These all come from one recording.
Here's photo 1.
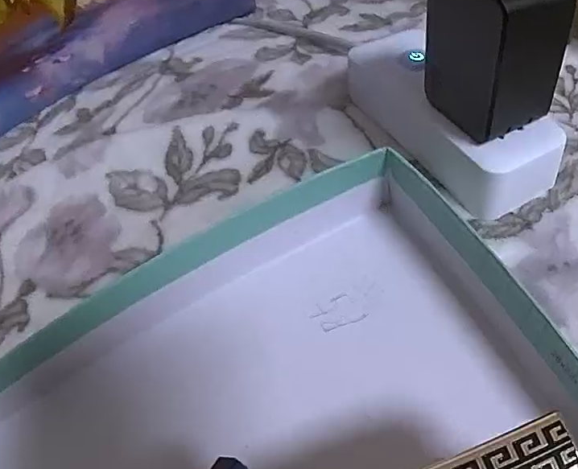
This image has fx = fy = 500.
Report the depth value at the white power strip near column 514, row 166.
0.179 meters
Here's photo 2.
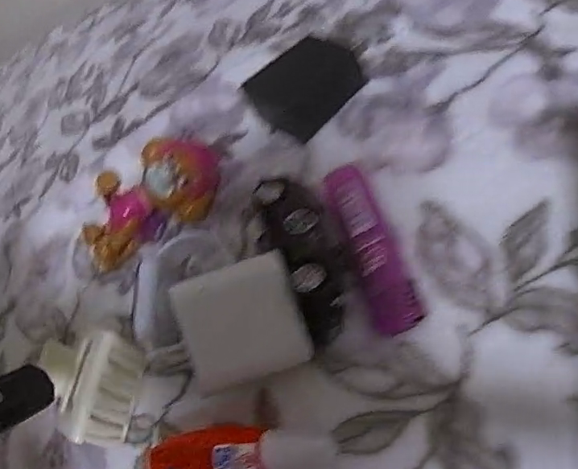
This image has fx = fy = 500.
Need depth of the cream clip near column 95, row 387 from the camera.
0.195 meters
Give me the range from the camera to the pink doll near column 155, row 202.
0.240 meters
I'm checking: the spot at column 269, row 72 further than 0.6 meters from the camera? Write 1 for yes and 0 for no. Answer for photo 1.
0
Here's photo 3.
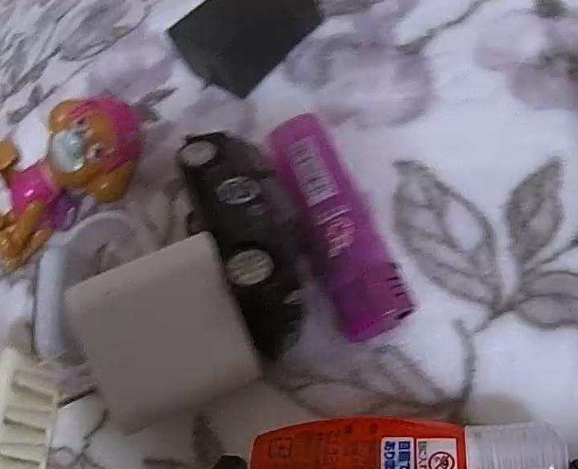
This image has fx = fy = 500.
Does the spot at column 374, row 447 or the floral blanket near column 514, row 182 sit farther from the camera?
the floral blanket near column 514, row 182
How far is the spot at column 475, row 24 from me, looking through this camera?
0.172 meters
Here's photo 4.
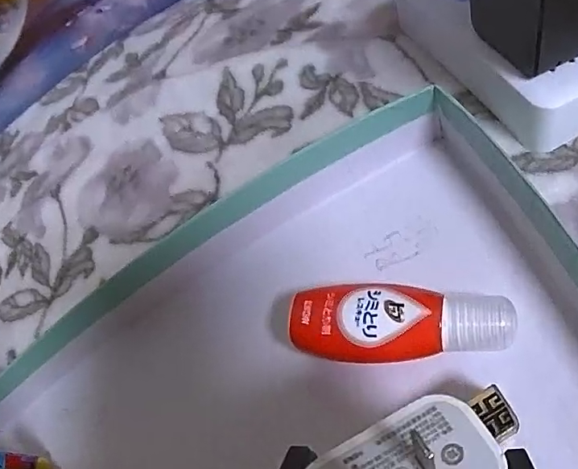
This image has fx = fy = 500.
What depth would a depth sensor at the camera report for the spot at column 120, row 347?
0.218 meters
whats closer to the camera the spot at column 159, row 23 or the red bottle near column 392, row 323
the red bottle near column 392, row 323
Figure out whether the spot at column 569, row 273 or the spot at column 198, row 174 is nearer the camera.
the spot at column 569, row 273
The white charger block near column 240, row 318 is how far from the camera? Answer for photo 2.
0.169 meters
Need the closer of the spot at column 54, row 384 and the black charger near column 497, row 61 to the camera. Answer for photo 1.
the black charger near column 497, row 61
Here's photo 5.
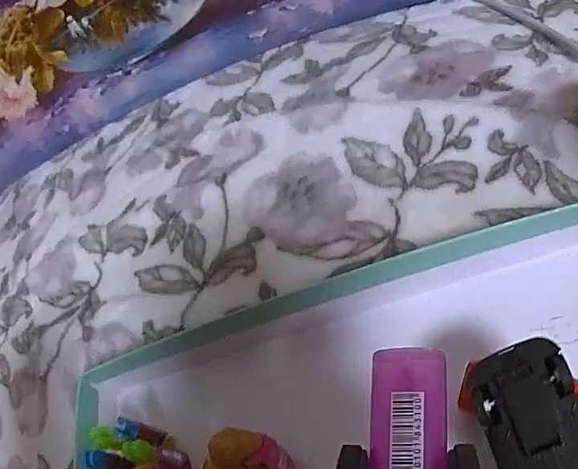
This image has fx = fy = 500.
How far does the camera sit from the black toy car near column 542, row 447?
0.127 meters
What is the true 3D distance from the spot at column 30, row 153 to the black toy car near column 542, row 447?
0.535 meters
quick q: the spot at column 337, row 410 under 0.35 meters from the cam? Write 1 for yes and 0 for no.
1
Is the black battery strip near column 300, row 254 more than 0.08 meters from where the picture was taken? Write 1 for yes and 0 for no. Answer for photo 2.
1
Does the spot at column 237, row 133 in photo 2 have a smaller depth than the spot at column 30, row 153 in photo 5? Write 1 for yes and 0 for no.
1
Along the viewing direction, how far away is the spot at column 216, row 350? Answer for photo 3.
0.122 meters
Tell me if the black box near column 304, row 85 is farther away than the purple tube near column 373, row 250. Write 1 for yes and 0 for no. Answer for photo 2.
1
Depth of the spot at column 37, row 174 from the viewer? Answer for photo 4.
0.321 meters
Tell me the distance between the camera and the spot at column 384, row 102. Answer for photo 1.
0.233 meters
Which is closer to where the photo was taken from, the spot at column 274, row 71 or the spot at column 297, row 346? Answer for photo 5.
the spot at column 297, row 346
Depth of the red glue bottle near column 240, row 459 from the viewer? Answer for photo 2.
0.159 meters
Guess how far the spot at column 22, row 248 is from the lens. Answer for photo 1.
0.259 meters
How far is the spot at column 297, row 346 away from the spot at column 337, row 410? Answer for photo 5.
0.039 meters
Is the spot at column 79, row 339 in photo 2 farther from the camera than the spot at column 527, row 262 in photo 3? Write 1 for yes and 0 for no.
1
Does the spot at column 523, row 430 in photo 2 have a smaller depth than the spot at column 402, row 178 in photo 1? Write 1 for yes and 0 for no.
1
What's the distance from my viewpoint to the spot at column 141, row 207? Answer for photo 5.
0.346 meters
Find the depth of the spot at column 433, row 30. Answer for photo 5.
0.326 meters
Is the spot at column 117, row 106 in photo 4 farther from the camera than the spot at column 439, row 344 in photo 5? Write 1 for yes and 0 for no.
1
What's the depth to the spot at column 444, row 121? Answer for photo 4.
0.188 meters
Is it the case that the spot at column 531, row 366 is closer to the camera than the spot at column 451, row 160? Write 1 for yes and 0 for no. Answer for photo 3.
1
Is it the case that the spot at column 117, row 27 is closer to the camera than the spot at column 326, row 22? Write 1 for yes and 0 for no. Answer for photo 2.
0
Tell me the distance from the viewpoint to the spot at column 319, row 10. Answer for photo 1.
0.348 meters
